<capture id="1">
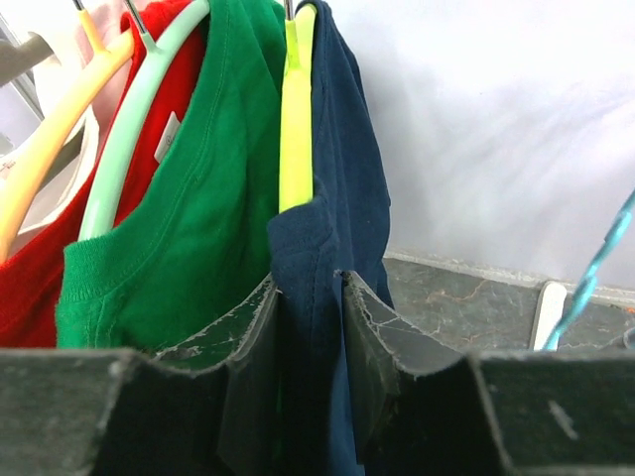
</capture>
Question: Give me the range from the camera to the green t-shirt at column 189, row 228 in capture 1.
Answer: 0.20 m.

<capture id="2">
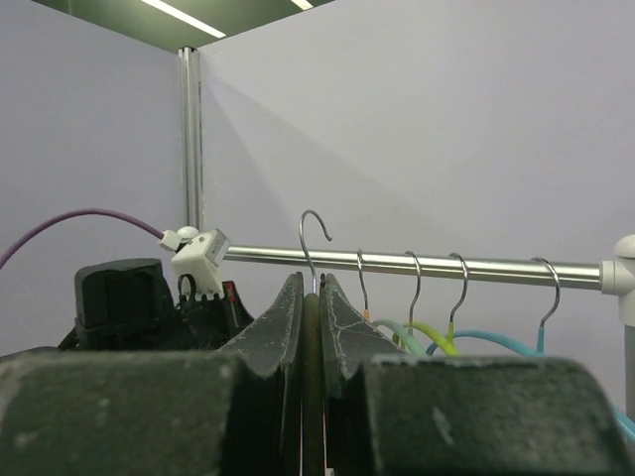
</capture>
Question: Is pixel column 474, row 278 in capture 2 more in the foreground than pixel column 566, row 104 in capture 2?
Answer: Yep.

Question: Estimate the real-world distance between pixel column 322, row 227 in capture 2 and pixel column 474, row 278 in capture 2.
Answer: 0.39 m.

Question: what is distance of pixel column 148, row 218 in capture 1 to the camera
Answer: 0.17 m.

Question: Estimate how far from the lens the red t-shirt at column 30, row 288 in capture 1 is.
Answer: 0.14 m.

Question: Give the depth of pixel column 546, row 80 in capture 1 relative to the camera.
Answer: 0.36 m.

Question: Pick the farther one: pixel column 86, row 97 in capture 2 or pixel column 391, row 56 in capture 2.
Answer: Pixel column 86, row 97 in capture 2.

